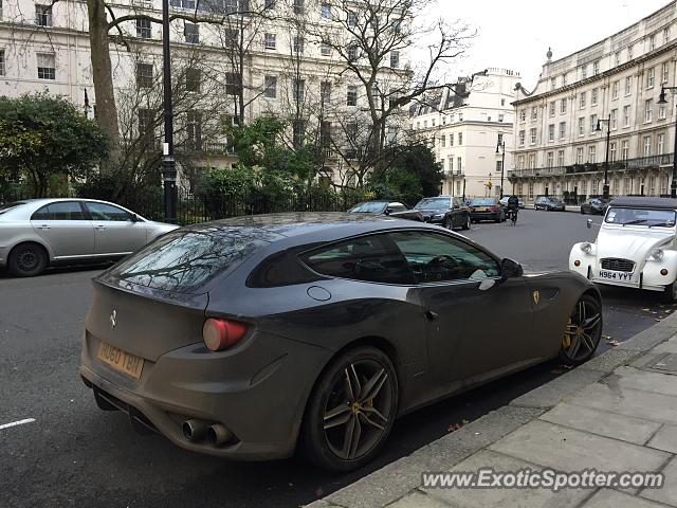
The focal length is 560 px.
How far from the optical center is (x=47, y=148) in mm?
15977

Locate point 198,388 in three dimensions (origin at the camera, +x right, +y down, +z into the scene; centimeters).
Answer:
(-72, 69, 285)

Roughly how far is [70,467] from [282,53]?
5532 centimetres

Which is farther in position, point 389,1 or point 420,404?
point 389,1

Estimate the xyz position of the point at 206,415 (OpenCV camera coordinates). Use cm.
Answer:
(-67, 82, 284)

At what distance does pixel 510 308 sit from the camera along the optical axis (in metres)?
4.39

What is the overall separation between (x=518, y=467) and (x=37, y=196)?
1820 cm

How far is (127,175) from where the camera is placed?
63.4ft

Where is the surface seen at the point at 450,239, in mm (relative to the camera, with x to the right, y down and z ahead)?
(870, -111, 4344)

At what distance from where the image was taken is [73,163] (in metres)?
17.0

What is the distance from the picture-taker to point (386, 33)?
3319 cm

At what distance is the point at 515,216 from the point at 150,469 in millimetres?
30863

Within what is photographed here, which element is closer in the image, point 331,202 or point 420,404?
point 420,404

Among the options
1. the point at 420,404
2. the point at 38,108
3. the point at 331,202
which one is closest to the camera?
the point at 420,404

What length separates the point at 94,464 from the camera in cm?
343

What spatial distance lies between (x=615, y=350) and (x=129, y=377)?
4.67m

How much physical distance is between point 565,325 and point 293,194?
19797mm

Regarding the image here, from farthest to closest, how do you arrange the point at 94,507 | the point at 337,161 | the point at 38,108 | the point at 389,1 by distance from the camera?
the point at 337,161
the point at 389,1
the point at 38,108
the point at 94,507

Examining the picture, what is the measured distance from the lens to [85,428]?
12.9 ft

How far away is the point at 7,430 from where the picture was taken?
3.88 metres

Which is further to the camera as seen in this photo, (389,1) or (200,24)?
(200,24)

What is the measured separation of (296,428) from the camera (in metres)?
3.04

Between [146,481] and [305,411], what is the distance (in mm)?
1036
